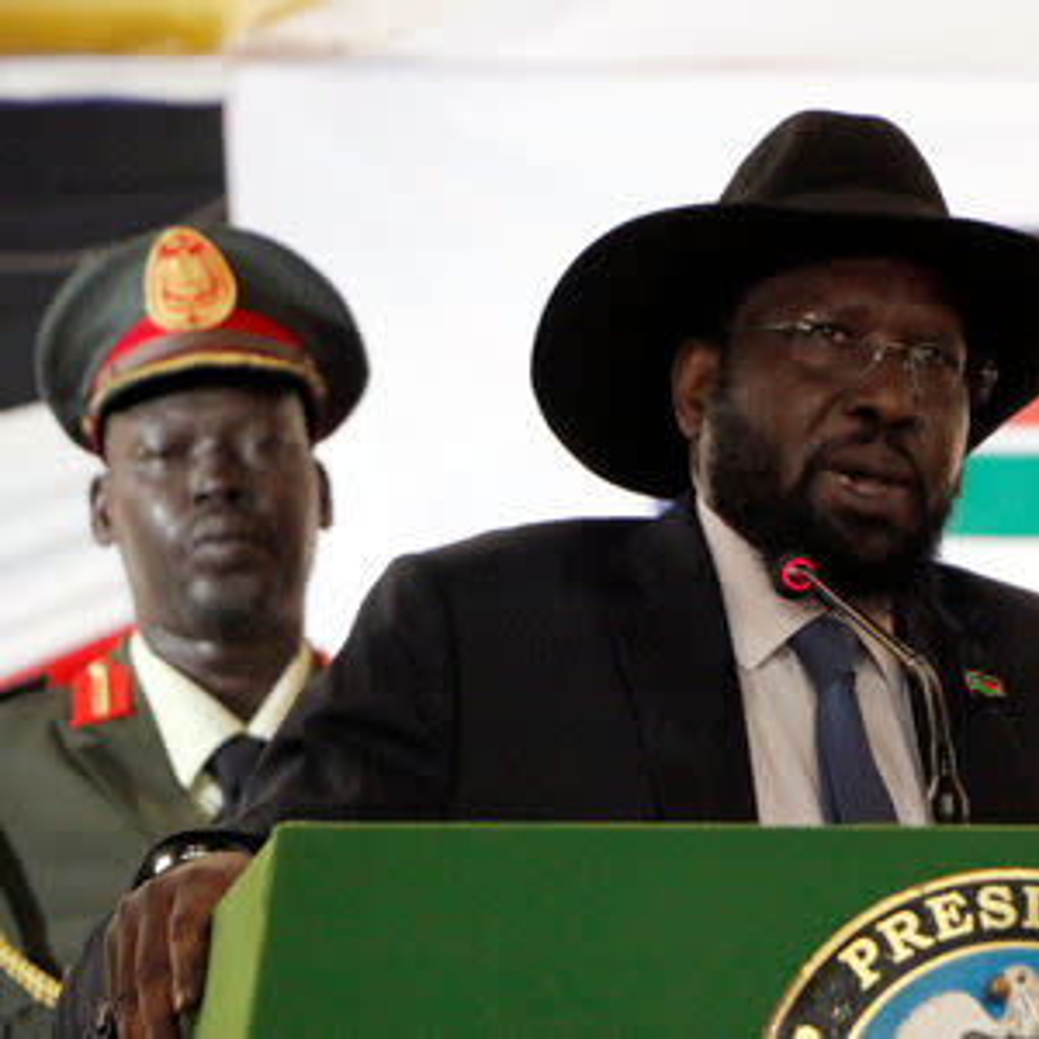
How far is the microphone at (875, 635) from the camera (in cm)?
432.4
